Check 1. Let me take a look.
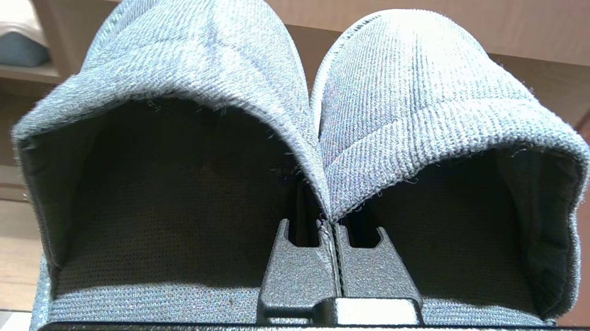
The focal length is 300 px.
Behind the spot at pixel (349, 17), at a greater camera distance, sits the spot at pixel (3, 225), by 25.4 centimeters.
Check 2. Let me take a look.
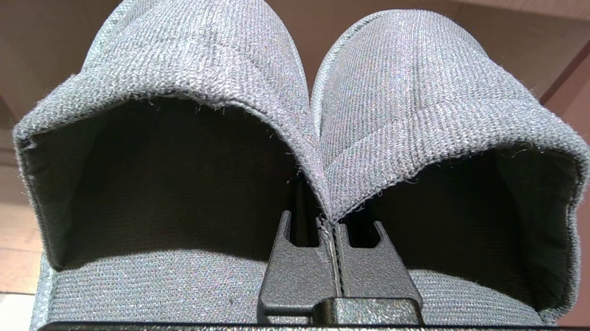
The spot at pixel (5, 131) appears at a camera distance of 82.3 centimeters.
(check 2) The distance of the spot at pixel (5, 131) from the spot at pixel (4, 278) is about 42.1 centimeters.
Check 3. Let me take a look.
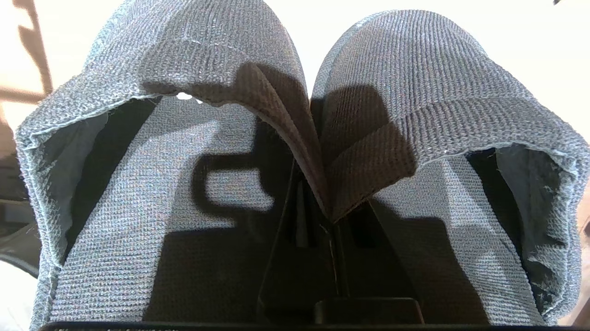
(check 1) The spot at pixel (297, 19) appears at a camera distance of 57.1 centimeters.
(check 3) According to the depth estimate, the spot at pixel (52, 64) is 39.4 centimeters from the camera.
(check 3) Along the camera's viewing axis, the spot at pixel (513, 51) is 38.8 centimeters out.
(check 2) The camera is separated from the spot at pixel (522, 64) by 68.2 centimeters.
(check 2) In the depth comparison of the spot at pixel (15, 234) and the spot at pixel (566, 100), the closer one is the spot at pixel (566, 100).
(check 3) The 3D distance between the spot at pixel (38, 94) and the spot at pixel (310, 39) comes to 38.3 centimeters.
